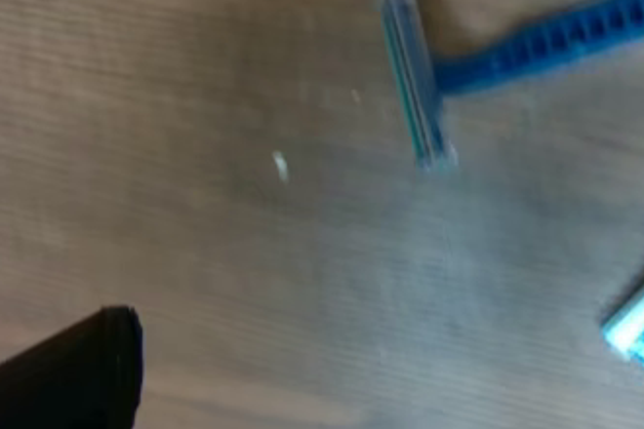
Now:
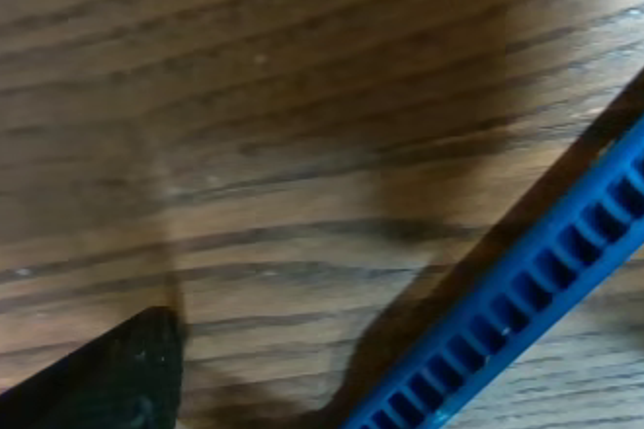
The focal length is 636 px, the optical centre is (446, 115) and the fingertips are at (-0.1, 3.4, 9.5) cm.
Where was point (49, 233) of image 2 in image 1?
out of view
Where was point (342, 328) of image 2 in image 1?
[522, 4]
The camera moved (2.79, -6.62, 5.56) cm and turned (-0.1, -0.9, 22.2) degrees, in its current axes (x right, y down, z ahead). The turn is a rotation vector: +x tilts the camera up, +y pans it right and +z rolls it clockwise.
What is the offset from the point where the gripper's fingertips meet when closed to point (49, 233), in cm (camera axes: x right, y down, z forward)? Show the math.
Match in image 1: out of view, so can't triangulate
Depth ~ 9.3 cm
Right of the camera = (x - centre x) * depth / focal length = (49 - 446) * 9.3 / 636 = -5.8 cm
Down from the camera = (y - centre y) * depth / focal length = (233 - 115) * 9.3 / 636 = 1.7 cm
Offset = (right, down, depth) - fingertips = (-5.8, 1.7, 9.3) - (-0.1, 3.4, 9.5) = (-5.7, -1.7, -0.2) cm
Between the fingers? no
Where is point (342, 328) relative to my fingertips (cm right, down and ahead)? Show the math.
Match in image 1: (522, 4)
Lens distortion: small
Corrected for the turn = (522, 4) rotated by (0.1, 0.9, -22.2) degrees = (484, -20)
Parallax in y = -20 - 328 = -348 px
Pixels from centre = -20 - 115 = -135 px
Depth = (focal length * move down - pixels from centre * move ahead) / parallax = (636 * (-6.62) - (-135) * 5.56) / (-348) = (-4210.32 - (-750.6)) / (-348) = -3459.72 / (-348) = 9.9 cm
Right of the camera = (x - centre x) * depth / focal length = (342 - 446) * 9.9 / 636 = -1.6 cm
Down from the camera = (y - centre y) * depth / focal length = (328 - 115) * 9.9 / 636 = 3.3 cm
Offset = (right, down, depth) - fingertips = (-1.6, 3.3, 9.9) - (-0.1, 3.4, 9.5) = (-1.5, -0.1, 0.4) cm
Between the fingers? yes
